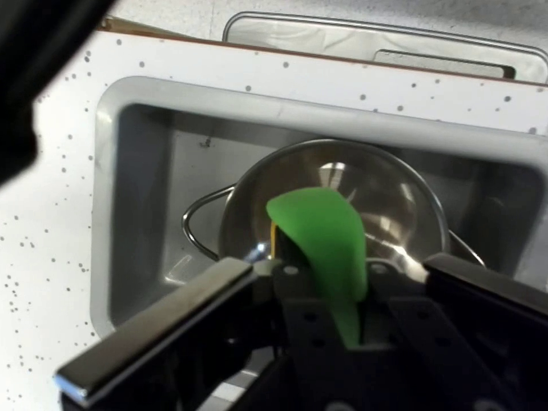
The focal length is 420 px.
Operator: Of the sink at (137, 200) and the plush toy at (320, 233), which sits deeper in the scene? Answer in a sentence.
Robot: The sink sits farther back.
Operator: delta depth the spot at pixel (93, 272) vs the spot at pixel (301, 78)? Give it in cm. Tell me briefly.
Robot: by 5.8 centimeters
Operator: Depth estimate for the spot at pixel (445, 366), please. Give it in cm. Answer in a sentence.
Robot: I'd say 8.3 centimeters.
Operator: What's the camera's distance to the spot at pixel (240, 230)? Give it in cm. Answer in a sentence.
Robot: The depth is 23.2 centimeters.
Operator: depth from camera for the spot at pixel (294, 123)
Give it in cm. Answer in a sentence.
Robot: I'd say 21.6 centimeters.
